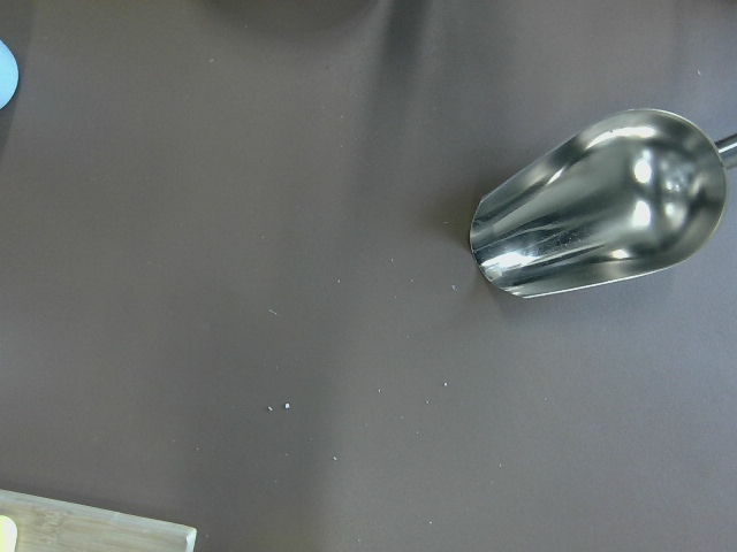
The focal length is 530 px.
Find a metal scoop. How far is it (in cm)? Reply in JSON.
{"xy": [599, 201], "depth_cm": 32.7}
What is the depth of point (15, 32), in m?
0.358
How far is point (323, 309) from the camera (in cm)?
34.5
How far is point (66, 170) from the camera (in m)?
0.350
